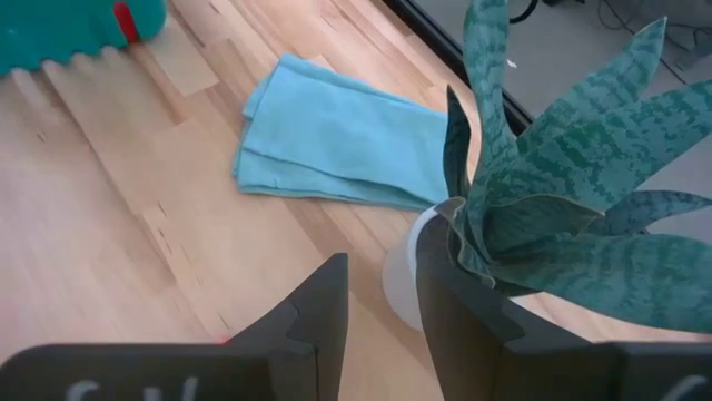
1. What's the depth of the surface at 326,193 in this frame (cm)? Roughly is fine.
The camera is 34 cm from the surface at 326,193.
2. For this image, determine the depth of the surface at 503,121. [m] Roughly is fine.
Looks like 0.18 m.
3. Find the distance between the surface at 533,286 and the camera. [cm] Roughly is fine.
Maybe 18 cm.
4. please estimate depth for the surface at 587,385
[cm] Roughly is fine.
The camera is 4 cm from the surface at 587,385.
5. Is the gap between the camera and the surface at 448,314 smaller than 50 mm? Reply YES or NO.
NO
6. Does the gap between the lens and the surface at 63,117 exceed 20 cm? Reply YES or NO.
YES
